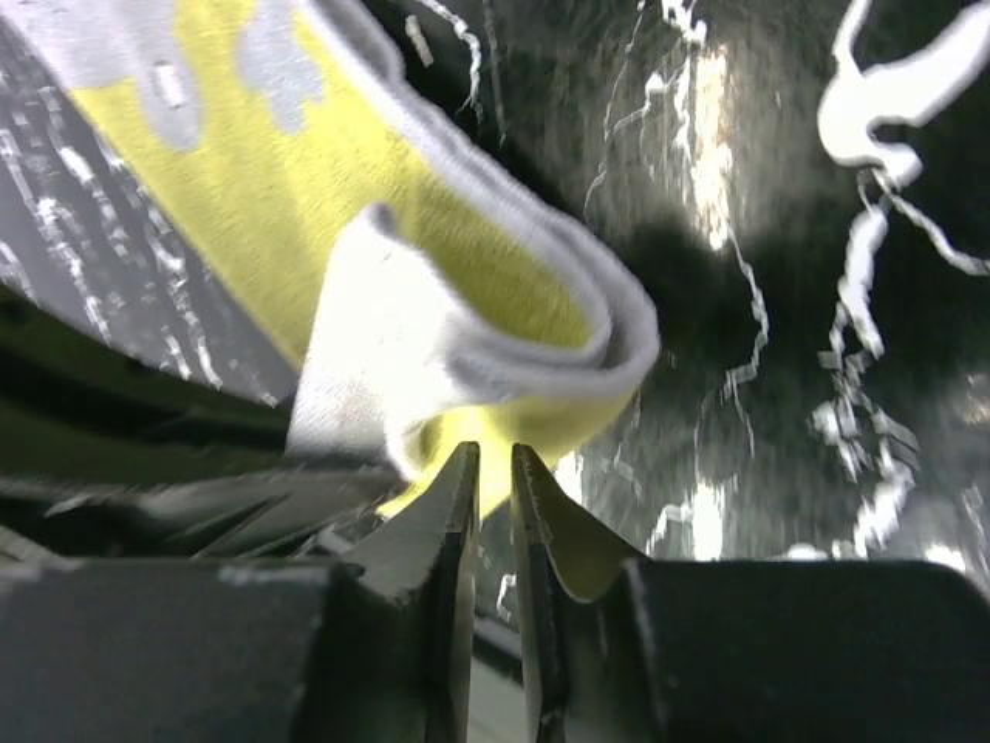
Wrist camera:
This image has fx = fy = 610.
**Question:** Operator question: is the towel at column 444, row 310 on the right of the gripper? (Y/N)
**Answer:** N

**Question:** What forward advance puts the fingertips level with the towel at column 444, row 310?
**Answer:** about 1.9 cm

